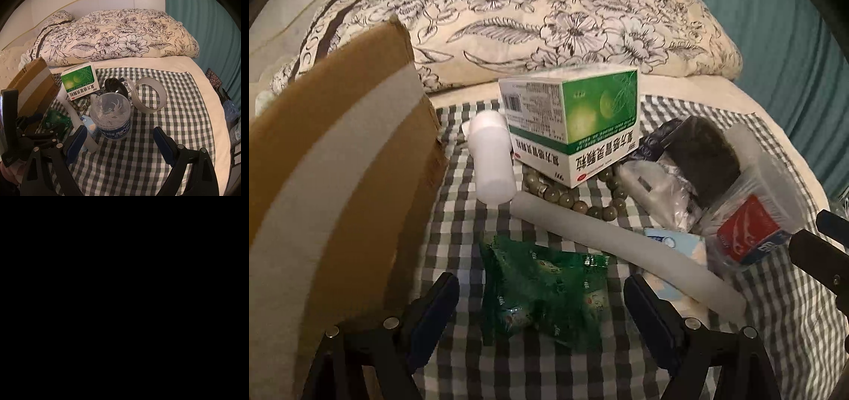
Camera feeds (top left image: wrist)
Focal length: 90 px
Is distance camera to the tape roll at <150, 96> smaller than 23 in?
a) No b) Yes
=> b
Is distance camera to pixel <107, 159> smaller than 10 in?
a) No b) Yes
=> b
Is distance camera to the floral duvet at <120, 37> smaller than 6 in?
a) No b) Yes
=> a
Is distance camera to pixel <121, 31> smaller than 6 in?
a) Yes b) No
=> b
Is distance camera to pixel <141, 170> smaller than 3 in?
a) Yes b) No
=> b
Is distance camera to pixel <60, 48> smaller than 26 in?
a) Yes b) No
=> a
